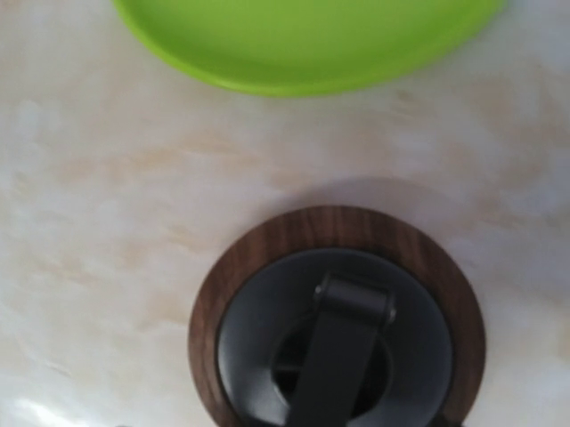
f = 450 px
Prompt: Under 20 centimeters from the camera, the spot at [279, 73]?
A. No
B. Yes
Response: B.

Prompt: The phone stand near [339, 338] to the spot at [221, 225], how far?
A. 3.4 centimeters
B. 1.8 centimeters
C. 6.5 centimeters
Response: C.

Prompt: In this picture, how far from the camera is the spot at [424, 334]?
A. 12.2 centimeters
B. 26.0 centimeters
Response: A.

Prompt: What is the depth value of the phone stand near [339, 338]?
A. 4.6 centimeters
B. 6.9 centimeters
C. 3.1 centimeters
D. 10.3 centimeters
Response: D.

